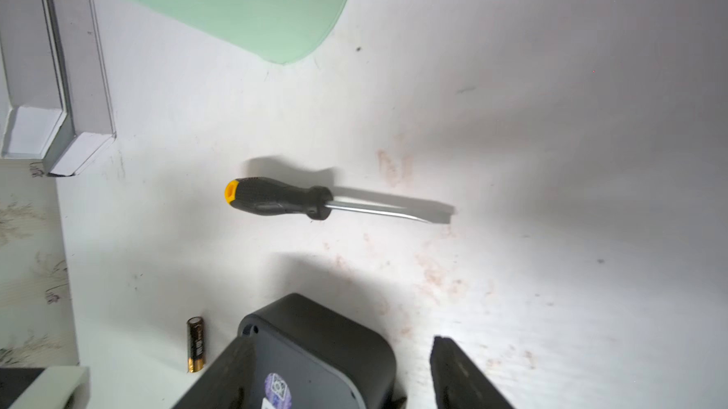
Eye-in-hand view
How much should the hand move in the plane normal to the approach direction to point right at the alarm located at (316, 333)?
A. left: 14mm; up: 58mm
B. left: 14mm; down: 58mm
B
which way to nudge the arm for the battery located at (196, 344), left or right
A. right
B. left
B
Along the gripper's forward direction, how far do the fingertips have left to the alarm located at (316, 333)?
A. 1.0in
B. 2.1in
B
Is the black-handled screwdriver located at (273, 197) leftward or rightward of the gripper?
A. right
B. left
B
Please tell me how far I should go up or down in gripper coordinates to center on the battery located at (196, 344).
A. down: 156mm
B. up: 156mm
A
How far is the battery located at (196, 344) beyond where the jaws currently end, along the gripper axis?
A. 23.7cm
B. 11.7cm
B
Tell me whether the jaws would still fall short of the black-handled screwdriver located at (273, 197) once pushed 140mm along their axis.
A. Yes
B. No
B
